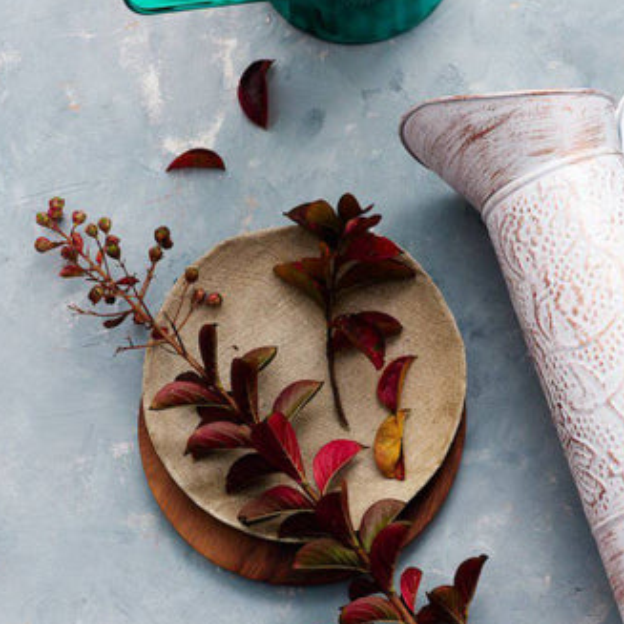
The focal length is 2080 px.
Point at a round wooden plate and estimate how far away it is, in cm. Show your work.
Pixel: (266, 550)
Edges: (170, 523), (441, 504)
Apparent span = sqrt((441 - 170)^2 + (523 - 504)^2) = 272 px
True span: about 12.5 cm
Distance from the camera = focal length * true span / apparent span = 2080 * 12.5 / 272 = 95.6 cm
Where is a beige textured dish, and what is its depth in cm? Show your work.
Pixel: (308, 357)
Edges: (147, 353), (464, 388)
Apparent span = sqrt((464 - 147)^2 + (388 - 353)^2) = 319 px
True span: about 14.9 cm
Distance from the camera = focal length * true span / apparent span = 2080 * 14.9 / 319 = 97.2 cm
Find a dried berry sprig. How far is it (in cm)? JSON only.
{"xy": [279, 453], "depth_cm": 92.6}
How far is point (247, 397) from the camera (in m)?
0.947
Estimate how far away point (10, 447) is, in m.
0.990
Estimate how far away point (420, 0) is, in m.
1.028
